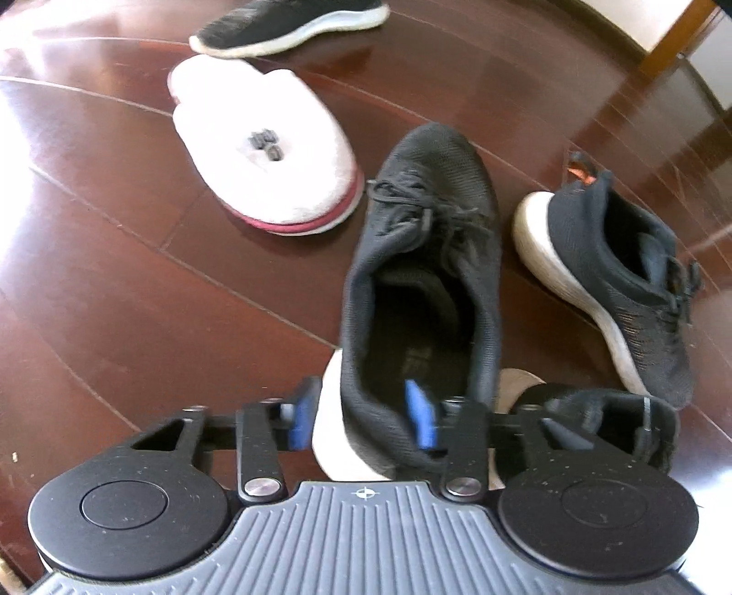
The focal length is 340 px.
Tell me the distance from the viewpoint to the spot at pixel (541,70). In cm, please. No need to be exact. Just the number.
37
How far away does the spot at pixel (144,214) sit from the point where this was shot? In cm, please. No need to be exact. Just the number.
22
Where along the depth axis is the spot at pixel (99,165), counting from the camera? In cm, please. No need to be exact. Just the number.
22
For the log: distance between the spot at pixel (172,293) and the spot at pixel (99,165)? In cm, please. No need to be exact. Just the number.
17
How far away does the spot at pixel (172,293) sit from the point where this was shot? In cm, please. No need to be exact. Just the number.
20
